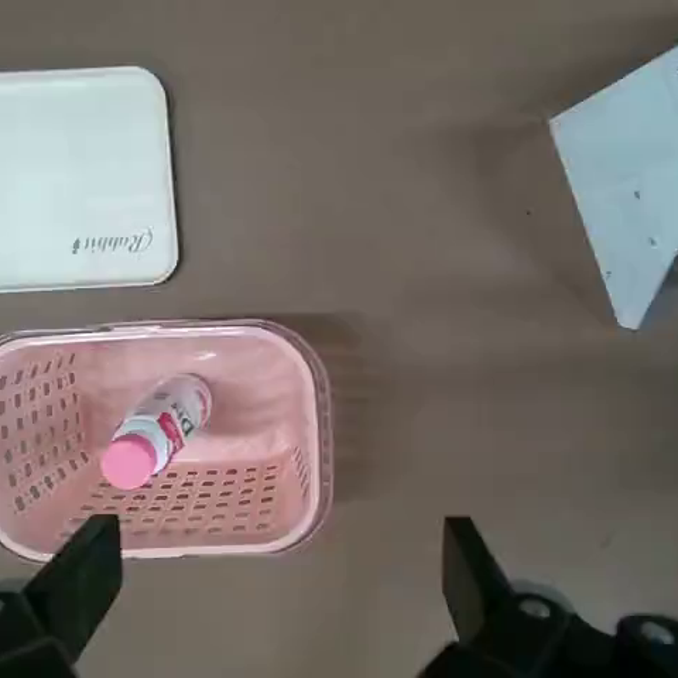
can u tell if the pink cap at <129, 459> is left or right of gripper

Should be left.

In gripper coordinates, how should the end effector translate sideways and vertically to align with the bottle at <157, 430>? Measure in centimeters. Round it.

It's 12 cm left and 5 cm down.

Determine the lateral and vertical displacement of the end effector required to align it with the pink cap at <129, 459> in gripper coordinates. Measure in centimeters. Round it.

It's 14 cm left and 7 cm down.

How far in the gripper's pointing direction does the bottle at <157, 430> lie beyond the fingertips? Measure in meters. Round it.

That'd be 0.28 m.

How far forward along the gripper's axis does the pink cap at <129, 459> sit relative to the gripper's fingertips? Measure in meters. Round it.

Approx. 0.25 m.

